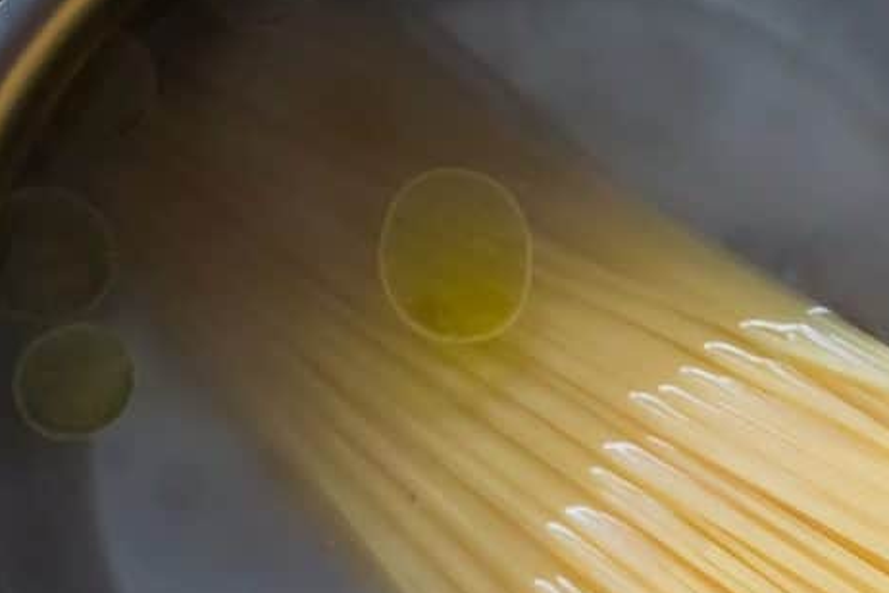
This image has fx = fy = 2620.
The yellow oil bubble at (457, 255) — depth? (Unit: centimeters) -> 44.8 cm
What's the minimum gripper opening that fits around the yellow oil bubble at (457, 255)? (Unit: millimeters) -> 26 mm
